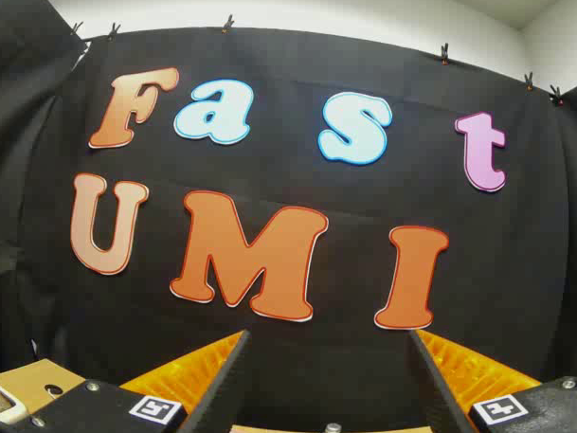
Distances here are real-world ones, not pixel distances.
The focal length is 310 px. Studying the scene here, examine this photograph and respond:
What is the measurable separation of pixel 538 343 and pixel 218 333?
3.155 ft

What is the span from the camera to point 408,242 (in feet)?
2.453

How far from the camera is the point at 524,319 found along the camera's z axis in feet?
2.254

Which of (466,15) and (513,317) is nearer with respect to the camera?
(513,317)

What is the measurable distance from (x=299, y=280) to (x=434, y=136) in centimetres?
60.5

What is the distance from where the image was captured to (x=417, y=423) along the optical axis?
62.6 centimetres

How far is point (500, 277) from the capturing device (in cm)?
72.0

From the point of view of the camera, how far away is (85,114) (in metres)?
0.880

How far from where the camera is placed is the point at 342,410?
651 mm

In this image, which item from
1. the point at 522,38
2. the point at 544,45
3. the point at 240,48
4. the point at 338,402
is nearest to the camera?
the point at 338,402

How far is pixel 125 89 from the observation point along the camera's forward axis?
89.2 cm

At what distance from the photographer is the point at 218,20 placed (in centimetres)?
133.4

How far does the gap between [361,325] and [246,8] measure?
72.02 inches

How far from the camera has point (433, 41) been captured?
134.9 cm

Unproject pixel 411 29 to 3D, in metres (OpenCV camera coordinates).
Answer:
(0.654, -1.224, 1.360)

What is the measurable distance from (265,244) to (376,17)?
1.594 metres

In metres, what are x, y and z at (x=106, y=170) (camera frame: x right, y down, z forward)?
(-0.564, -0.154, 0.829)

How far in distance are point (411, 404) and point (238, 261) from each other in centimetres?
64.1

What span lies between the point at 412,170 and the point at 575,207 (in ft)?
2.132

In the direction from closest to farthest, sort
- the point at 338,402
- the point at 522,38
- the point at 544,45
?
1. the point at 338,402
2. the point at 544,45
3. the point at 522,38

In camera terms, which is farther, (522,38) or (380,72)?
(522,38)

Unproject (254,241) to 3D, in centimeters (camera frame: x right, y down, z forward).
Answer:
(-8.4, 6.9, 75.5)

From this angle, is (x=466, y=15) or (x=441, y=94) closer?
(x=441, y=94)
